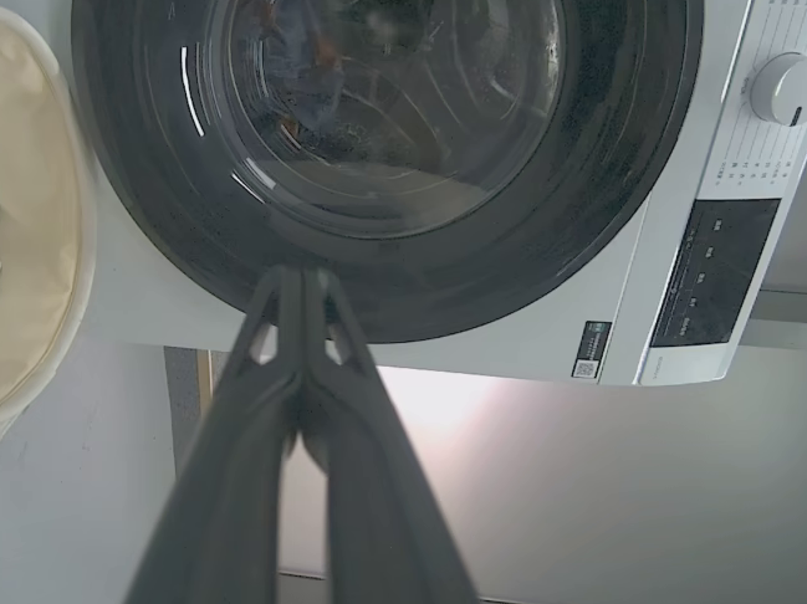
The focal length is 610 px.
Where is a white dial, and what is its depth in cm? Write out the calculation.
Pixel: (788, 87)
Edge pixels: (778, 124), (798, 53)
Size in pixels = sqrt((798 - 778)^2 + (124 - 53)^2) = 74 px
Real size: about 5.5 cm
Distance = focal length * real size / size in pixels = 610 * 5.5 / 74 = 45.3 cm
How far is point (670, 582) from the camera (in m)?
1.169
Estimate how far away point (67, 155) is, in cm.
55.7
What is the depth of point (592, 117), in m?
0.473
